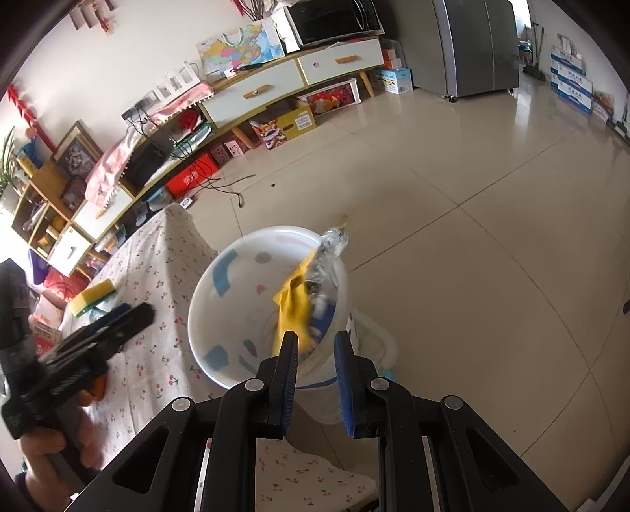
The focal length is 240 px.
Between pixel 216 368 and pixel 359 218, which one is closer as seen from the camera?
pixel 216 368

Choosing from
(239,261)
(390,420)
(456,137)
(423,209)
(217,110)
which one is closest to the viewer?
(390,420)

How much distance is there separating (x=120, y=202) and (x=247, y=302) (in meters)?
1.12

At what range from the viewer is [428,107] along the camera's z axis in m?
0.89

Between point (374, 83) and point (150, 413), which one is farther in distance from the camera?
point (374, 83)

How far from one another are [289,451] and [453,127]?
1.19 meters

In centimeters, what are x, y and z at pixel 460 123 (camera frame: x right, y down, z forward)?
(63.6, -68.1, 77.4)

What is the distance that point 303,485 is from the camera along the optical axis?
0.20 meters

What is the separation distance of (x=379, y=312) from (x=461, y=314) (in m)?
0.18

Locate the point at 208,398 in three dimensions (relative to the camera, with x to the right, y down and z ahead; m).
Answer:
(-0.108, 0.122, 0.205)

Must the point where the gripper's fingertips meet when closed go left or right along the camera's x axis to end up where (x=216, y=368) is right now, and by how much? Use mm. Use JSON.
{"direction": "left", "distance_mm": 101}

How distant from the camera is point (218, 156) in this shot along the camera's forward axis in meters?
1.08

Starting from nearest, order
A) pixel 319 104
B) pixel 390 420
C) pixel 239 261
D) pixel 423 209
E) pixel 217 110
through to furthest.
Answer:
1. pixel 390 420
2. pixel 239 261
3. pixel 423 209
4. pixel 217 110
5. pixel 319 104

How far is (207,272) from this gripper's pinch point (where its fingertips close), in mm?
204

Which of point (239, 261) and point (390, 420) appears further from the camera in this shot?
point (239, 261)

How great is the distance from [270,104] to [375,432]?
4.042 ft

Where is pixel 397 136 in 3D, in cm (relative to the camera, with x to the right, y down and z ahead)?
(32.3, -56.6, 81.9)

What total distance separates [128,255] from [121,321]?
0.34 m

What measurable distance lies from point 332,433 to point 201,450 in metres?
0.44

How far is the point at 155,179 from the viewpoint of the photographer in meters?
0.93

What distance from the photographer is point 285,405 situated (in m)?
0.07

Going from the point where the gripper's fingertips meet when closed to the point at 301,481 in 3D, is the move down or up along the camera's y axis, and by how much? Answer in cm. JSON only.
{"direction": "down", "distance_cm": 20.5}

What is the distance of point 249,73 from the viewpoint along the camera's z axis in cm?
75.8

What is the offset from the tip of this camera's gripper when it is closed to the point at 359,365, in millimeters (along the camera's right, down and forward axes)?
(16, -2, -40)

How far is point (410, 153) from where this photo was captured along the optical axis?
0.74 m

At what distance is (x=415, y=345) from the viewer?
450mm

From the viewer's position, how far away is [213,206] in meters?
0.92
